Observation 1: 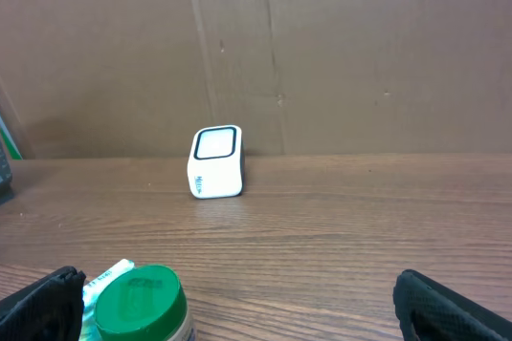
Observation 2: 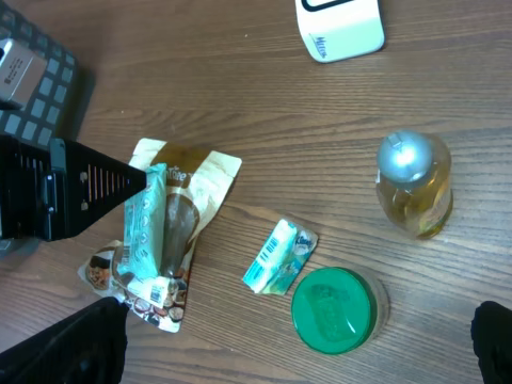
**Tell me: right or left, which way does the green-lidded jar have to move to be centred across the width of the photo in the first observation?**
right

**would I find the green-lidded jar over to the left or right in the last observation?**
right

